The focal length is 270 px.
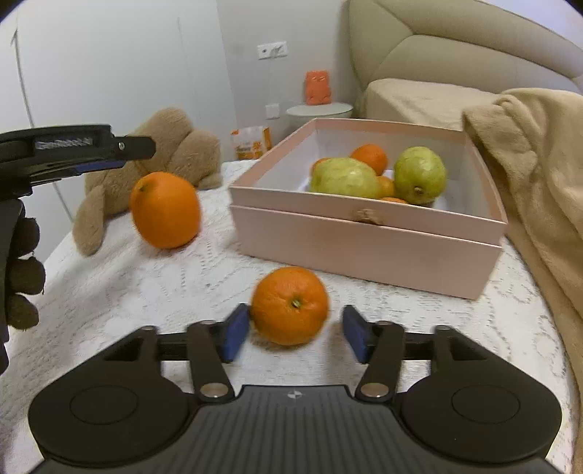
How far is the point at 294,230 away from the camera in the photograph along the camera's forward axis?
0.641 ft

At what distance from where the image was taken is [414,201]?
0.246 m

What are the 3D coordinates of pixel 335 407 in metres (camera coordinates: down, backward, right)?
(0.035, -0.050, 0.008)

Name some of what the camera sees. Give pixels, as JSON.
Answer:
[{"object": "lace-covered table", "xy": [146, 292]}]

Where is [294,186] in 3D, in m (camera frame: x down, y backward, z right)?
(-0.065, -0.305, -0.003)

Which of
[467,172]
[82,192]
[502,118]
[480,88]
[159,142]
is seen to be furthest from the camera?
[480,88]

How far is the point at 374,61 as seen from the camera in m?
1.065

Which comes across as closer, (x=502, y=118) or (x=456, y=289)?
(x=456, y=289)

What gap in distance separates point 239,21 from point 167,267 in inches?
62.51

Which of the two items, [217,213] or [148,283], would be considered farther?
[217,213]

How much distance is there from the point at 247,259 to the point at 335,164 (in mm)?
112

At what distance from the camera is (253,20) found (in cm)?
113.3

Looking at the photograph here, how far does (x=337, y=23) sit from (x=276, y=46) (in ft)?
1.229

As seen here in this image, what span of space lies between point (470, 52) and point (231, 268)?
155.5 cm

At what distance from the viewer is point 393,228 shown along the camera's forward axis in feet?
0.532

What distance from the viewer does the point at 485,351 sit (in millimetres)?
65

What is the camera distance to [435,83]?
1036 millimetres

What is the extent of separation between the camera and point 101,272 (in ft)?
0.786
